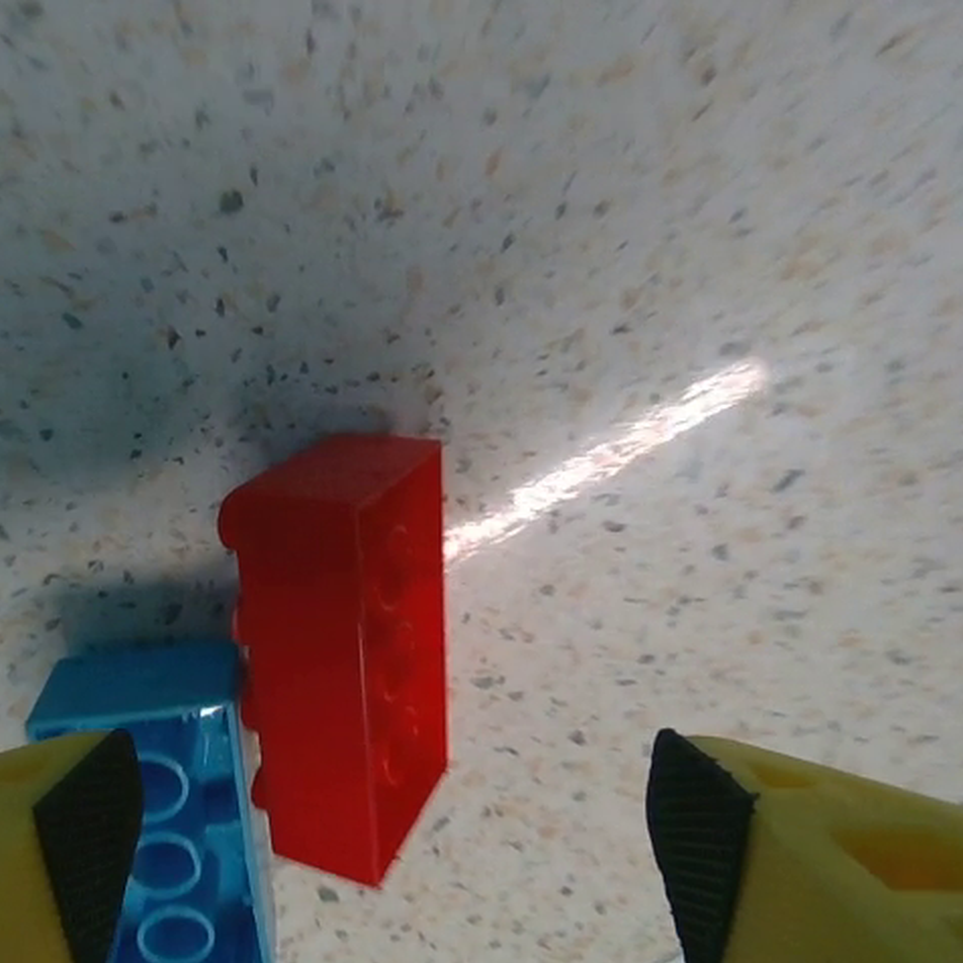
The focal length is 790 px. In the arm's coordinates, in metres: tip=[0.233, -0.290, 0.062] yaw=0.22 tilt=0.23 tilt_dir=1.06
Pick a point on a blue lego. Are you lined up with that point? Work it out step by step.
Blue lego: pixel (197, 901)
Spot straight below the gripper: (376, 694)
Gap right in the image ≈ -0.029 m
Gap up in the image ≈ -0.048 m
Image right, in the arm's axes = (cos(yaw), sin(yaw)) = (cos(0.22), sin(0.22)) = (0.976, 0.218)
Image up, in the arm's axes = (-sin(yaw), cos(yaw)) = (-0.218, 0.976)
Move = gap right × image right + gap up × image up = -0.029 × (0.976, 0.218) + (-0.048) × (-0.218, 0.976) = (-0.018, -0.053) m
Goal = tip + move = (0.233, -0.290) + (-0.018, -0.053) = (0.215, -0.343) m
Distance to move = √((-0.018)² + (-0.053)²) = 0.056 m
Lined up (within 0.02 m)? 0.056 ≥ 0.02, so no
